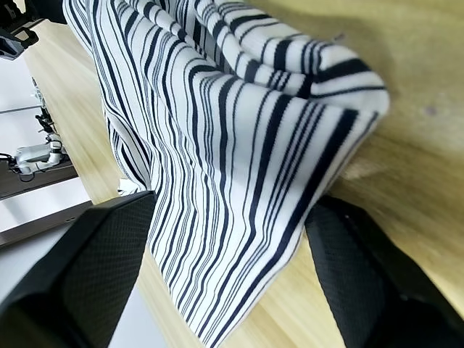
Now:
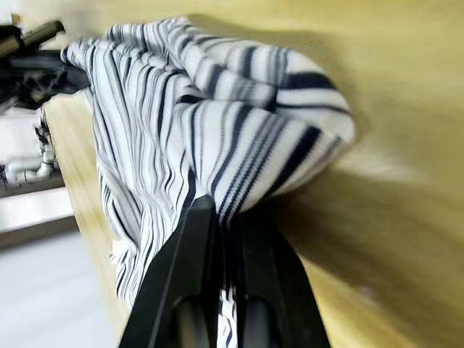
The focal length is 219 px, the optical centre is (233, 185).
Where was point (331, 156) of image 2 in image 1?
moved
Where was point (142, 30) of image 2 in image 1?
out of view
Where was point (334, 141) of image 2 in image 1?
moved
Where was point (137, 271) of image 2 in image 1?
hidden
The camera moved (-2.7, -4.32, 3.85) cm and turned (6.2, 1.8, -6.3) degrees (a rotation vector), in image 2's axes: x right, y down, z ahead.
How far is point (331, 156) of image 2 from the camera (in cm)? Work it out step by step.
Same point in image 1: it moved, so can't triangulate
Depth ≈ 6.4 cm
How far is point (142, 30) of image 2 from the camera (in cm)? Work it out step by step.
Same point in image 1: out of view, so can't triangulate
Depth ≈ 10.8 cm
